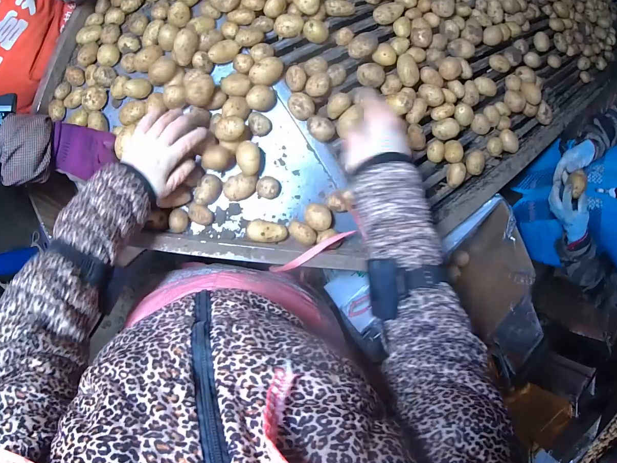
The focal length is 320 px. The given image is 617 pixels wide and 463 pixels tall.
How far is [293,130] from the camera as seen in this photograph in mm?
512

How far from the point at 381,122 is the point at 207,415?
36.1cm

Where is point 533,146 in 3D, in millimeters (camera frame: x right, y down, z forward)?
(489, -182, 540)

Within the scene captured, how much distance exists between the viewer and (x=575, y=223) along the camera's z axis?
47.6cm

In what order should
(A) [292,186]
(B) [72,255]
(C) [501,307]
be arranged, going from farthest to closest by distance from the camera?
(C) [501,307]
(A) [292,186]
(B) [72,255]

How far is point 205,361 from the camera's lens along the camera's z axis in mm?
213

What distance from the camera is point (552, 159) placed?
23.76 inches

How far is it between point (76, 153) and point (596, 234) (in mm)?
969

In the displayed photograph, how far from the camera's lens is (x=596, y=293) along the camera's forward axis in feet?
1.667

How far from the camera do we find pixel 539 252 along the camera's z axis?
0.709 meters

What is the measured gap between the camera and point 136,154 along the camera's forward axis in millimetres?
371

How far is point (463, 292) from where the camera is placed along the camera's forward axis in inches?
29.37

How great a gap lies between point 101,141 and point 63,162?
0.070 m

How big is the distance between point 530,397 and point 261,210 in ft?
5.342

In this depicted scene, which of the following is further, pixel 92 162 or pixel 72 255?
pixel 92 162

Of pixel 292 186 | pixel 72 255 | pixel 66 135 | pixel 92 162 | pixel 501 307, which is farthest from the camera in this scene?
pixel 501 307

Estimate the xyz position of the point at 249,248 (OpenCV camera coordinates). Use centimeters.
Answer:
(-9.0, 2.6, 47.2)

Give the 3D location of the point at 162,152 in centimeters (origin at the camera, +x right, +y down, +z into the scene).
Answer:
(-19.6, -10.2, 37.7)

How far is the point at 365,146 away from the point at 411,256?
0.148 m

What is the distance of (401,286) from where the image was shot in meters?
0.332

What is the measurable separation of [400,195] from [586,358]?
73.82 inches

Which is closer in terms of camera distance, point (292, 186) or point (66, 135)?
point (66, 135)
